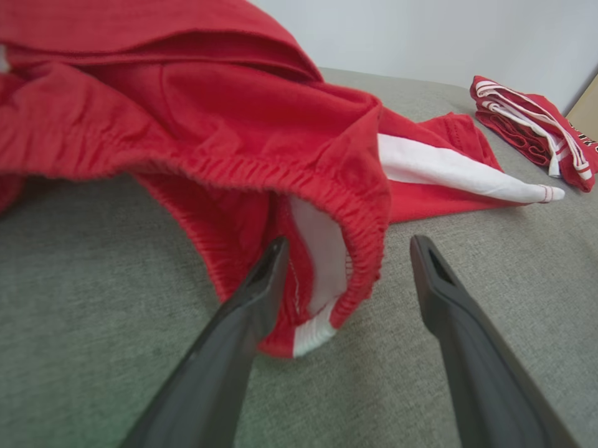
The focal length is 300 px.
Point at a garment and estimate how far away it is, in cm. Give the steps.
Position in the image: (521, 116)
Endpoints: (473, 79), (595, 173)
Apparent span = sqrt((595 - 473)^2 + (173 - 79)^2) = 154 px
Real span: about 15.7 cm
Depth = focal length * real span / apparent span = 300 * 15.7 / 154 = 30.6 cm
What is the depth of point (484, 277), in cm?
17.2
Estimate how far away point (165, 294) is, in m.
0.10
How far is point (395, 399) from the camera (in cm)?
11.3
